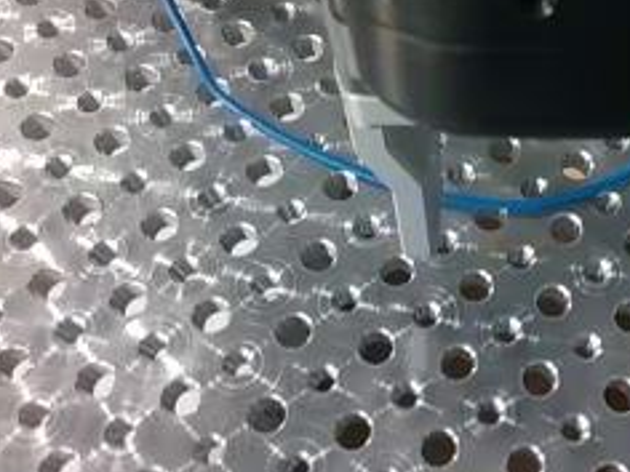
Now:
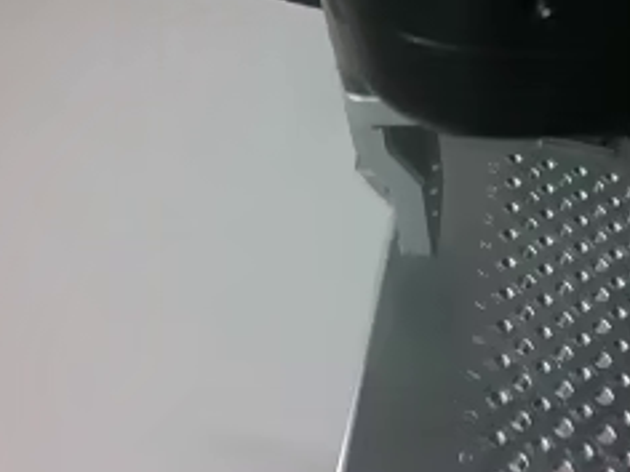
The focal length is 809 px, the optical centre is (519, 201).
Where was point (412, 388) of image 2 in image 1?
out of view
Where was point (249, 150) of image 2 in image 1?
out of view
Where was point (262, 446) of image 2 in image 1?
out of view
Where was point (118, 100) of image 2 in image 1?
out of view
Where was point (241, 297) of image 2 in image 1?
out of view
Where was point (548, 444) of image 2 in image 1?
out of view
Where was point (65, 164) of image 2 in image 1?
out of view
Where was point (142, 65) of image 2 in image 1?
out of view
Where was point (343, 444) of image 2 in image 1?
out of view
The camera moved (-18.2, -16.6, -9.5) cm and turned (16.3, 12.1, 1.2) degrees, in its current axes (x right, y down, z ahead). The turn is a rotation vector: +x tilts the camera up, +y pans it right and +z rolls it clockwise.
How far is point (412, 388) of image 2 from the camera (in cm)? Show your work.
Same point in image 1: out of view, so can't triangulate
Estimated depth ≈ 36.4 cm
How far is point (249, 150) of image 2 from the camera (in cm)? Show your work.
Same point in image 1: out of view, so can't triangulate
Estimated depth ≈ 46.6 cm
